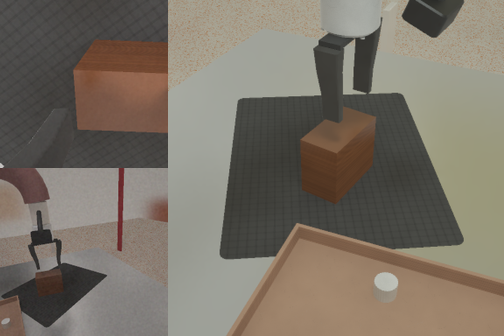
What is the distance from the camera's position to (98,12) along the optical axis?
0.216 meters

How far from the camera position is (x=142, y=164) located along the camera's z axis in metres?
0.286

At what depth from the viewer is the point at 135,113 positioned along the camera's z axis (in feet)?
0.557

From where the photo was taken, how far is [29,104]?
0.281 metres
